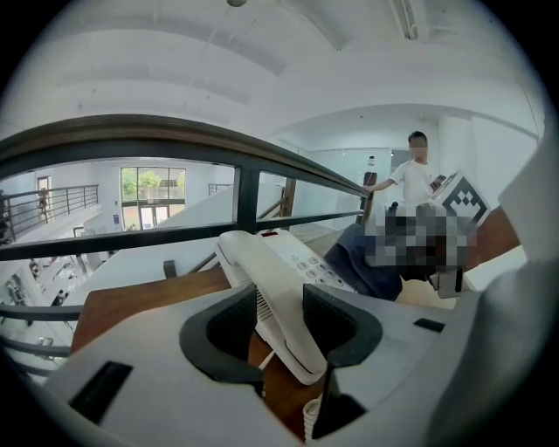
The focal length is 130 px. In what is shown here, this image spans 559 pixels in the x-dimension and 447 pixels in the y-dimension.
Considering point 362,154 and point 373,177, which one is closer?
point 373,177

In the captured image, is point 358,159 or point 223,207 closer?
point 223,207

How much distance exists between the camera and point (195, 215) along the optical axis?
5.373 feet

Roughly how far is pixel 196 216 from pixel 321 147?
490.5 cm

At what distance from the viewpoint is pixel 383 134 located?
2.914 m

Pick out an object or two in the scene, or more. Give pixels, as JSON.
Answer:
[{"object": "white handset", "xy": [278, 301]}]

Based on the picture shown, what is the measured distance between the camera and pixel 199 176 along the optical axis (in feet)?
24.862

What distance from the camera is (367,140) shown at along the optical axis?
3.321 m

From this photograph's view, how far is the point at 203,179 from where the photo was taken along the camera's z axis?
781.1 centimetres

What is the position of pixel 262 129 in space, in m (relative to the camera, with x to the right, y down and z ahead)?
(-0.528, -2.666, 3.260)

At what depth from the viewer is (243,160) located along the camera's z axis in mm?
294

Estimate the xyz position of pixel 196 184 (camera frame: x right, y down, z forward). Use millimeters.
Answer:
(-5514, -2567, 7638)

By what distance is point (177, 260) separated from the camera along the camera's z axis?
1.774 meters

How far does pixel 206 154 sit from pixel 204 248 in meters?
2.113

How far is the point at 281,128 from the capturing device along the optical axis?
2.777 metres

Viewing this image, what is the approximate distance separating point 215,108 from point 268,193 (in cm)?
476.8

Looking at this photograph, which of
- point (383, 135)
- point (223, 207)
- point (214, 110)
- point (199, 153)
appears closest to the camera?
point (199, 153)

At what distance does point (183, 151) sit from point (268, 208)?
238.7cm
